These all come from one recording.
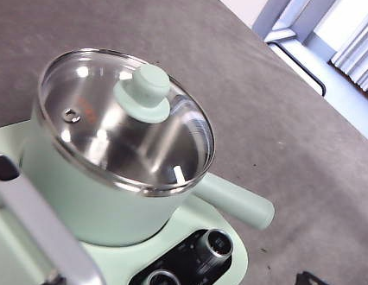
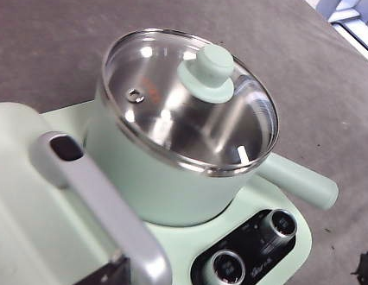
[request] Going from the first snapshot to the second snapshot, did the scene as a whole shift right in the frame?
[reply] yes
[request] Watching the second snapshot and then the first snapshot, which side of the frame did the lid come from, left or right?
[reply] right
